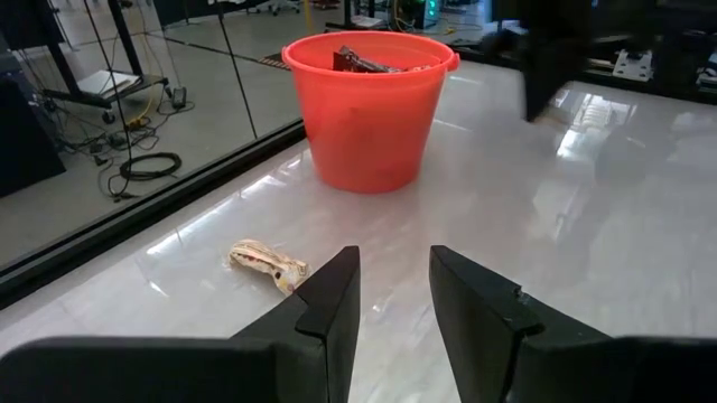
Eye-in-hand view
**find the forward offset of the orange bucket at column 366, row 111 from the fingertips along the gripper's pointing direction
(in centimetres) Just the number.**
21.2

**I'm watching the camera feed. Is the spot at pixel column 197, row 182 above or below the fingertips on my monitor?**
above

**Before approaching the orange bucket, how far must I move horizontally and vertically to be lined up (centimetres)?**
left: 0.7 and up: 2.6

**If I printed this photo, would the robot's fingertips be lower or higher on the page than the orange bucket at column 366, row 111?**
lower

